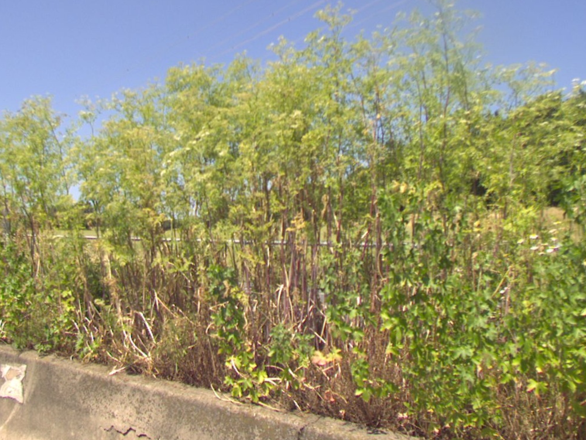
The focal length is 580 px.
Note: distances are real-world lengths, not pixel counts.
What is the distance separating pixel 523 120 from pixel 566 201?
0.41 m

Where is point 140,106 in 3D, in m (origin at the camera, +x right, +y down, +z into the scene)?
(-1.01, -0.73, 3.76)

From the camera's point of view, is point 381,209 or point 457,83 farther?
point 381,209

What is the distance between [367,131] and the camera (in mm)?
2982

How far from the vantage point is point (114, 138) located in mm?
3463

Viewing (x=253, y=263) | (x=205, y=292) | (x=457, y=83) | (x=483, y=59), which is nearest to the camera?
(x=483, y=59)

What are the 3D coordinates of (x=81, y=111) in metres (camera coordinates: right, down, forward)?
(-1.51, -0.76, 4.01)

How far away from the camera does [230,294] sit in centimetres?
377

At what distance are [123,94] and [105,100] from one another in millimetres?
133

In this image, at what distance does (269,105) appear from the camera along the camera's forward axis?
9.47 feet

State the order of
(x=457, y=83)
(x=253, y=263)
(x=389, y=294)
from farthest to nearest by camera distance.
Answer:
(x=389, y=294)
(x=253, y=263)
(x=457, y=83)

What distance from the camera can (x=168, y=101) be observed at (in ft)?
12.7

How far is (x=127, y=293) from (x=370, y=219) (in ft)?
7.34

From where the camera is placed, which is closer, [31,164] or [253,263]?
[253,263]

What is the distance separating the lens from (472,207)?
2440 millimetres

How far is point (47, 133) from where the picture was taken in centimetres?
374

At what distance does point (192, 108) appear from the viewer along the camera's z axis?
141 inches

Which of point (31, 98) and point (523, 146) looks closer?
point (523, 146)

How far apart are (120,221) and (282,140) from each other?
97cm

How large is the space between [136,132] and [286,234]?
1039 millimetres

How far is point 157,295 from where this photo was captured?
4.55m

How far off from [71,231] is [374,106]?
2158mm

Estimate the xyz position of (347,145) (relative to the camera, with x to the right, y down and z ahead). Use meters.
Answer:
(0.27, -0.37, 3.08)
